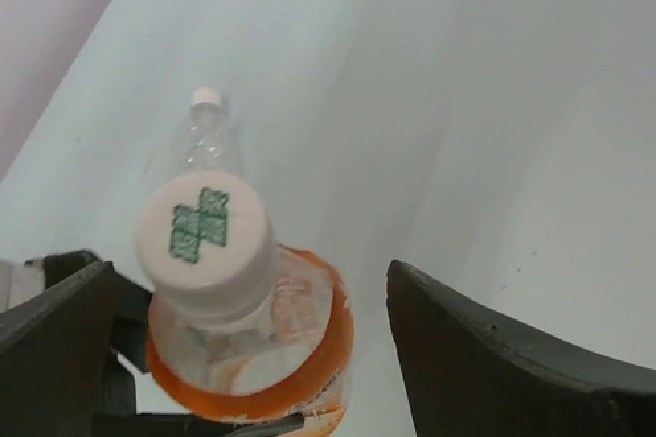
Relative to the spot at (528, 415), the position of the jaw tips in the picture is higher.
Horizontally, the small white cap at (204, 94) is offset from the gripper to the left.
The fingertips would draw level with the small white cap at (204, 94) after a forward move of 34 centimeters.
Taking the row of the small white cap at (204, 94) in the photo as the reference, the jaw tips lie below it.
